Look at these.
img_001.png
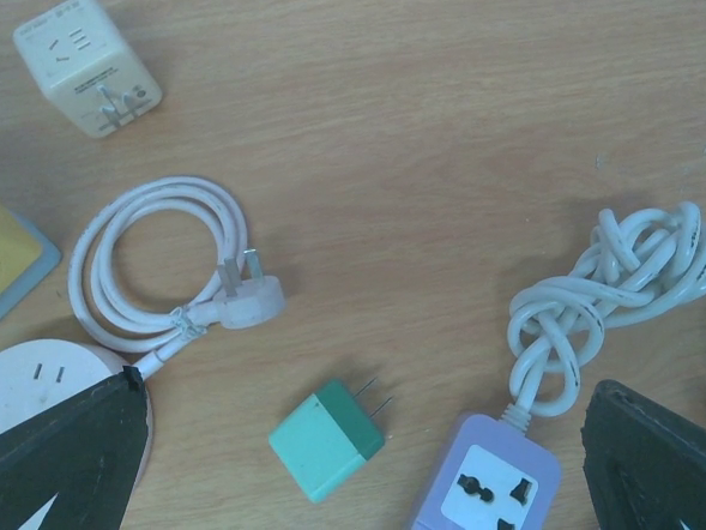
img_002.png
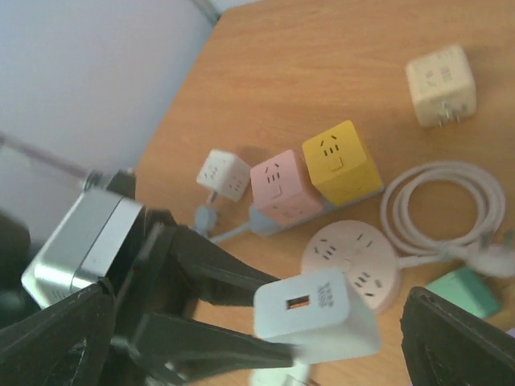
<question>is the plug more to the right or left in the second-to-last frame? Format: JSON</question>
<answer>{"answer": "left"}</answer>
